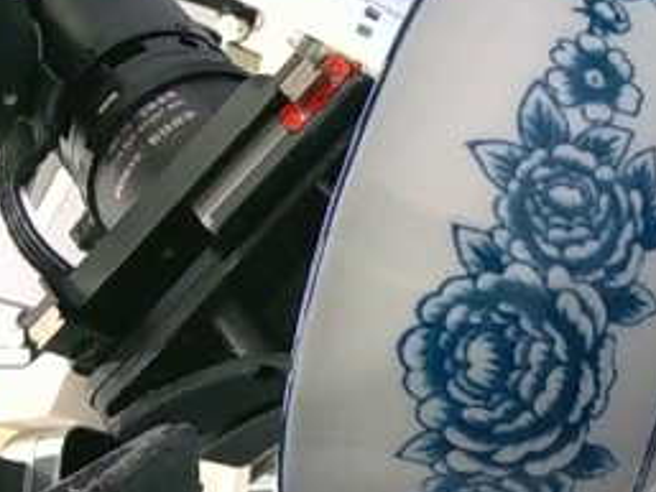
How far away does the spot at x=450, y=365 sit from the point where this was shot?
approx. 114 millimetres

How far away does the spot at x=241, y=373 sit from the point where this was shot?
approx. 223 millimetres

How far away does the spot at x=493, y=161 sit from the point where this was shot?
approx. 112 millimetres

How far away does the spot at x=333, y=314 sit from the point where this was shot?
approx. 114 millimetres

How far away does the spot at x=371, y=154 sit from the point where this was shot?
approx. 113 millimetres

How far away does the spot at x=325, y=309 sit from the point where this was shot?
approx. 114 millimetres

